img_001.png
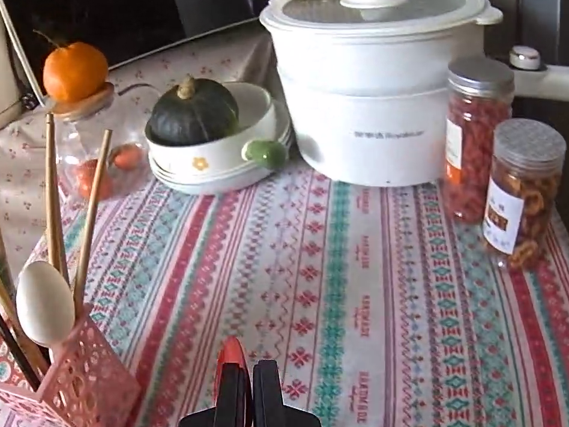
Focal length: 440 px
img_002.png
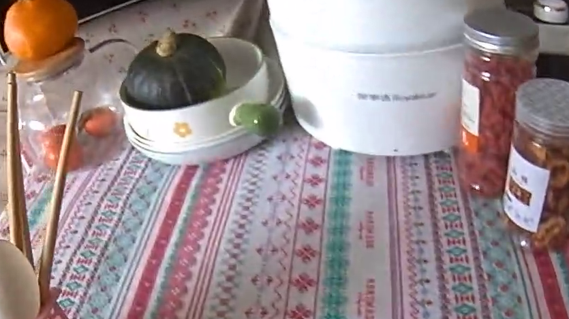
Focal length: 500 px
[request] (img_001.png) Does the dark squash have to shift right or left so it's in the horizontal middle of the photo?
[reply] right
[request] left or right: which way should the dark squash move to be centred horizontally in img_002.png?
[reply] right
